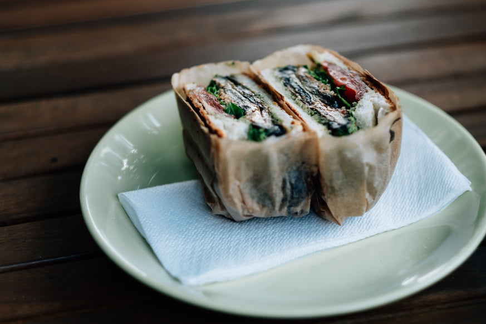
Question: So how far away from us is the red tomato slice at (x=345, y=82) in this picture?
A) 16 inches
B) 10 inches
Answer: A

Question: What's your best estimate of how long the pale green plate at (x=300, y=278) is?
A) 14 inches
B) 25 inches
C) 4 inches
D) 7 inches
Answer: D

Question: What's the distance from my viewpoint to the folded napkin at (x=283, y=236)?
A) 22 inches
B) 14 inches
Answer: B

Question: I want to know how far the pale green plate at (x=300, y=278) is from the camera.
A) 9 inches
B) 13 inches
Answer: B

